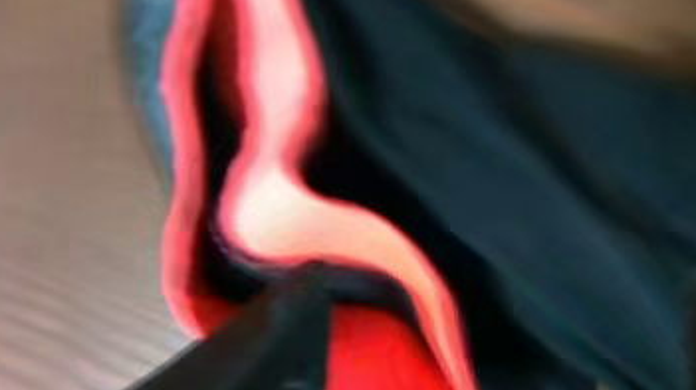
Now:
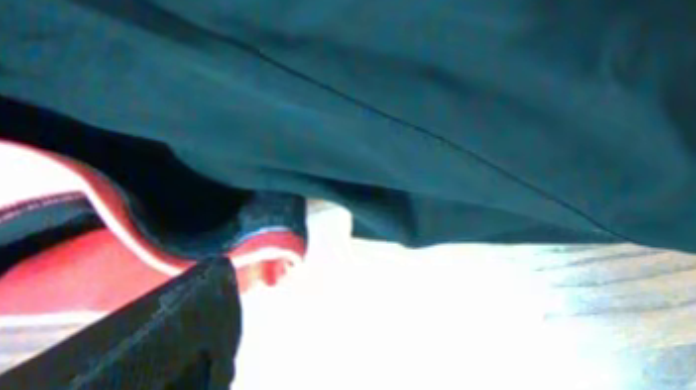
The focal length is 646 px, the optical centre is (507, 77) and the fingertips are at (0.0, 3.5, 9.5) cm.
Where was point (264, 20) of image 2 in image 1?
[658, 208]
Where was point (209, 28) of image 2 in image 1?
[608, 192]
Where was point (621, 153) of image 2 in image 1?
out of view
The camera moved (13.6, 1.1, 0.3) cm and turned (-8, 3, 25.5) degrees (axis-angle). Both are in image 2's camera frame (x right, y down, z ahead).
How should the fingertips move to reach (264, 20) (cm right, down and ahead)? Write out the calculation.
Same point in image 1: (658, 208)
Lens distortion: small
Without the rotation = (658, 208) rotated by (8, -3, -25.5) degrees = (643, 50)
Shift in x = 643 - 264 = 379 px
Pixels from centre = 643 - 507 = 136 px
Depth = (focal length × move right - pixels from centre × move ahead) / shift = (646 × 13.6 - 136 × 0.3) / 379 = (8785.6 - 40.8) / 379 = 8744.8 / 379 = 23.1 cm
Right of the camera = (x - centre x) × depth / focal length = (264 - 507) × 23.1 / 646 = -8.7 cm
Down from the camera = (y - centre y) × depth / focal length = (20 - 77) × 23.1 / 646 = -2.0 cm
Offset = (right, down, depth) - fingertips = (-8.7, -2.0, 23.1) - (0.0, 3.5, 9.5) = (-8.7, -5.5, 13.6) cm
Between the fingers? no
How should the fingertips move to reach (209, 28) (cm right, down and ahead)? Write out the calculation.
Same point in image 1: (608, 192)
Lens distortion: small
Without the rotation = (608, 192) rotated by (8, -3, -25.5) degrees = (593, 57)
Shift in x = 593 - 209 = 384 px
Pixels from centre = 593 - 507 = 86 px
Depth = (focal length × move right - pixels from centre × move ahead) / shift = (646 × 13.6 - 86 × 0.3) / 384 = (8785.6 - 25.8) / 384 = 8759.8 / 384 = 22.8 cm
Right of the camera = (x - centre x) × depth / focal length = (209 - 507) × 22.8 / 646 = -10.5 cm
Down from the camera = (y - centre y) × depth / focal length = (28 - 77) × 22.8 / 646 = -1.7 cm
Offset = (right, down, depth) - fingertips = (-10.5, -1.7, 22.8) - (0.0, 3.5, 9.5) = (-10.5, -5.2, 13.3) cm
Between the fingers? no
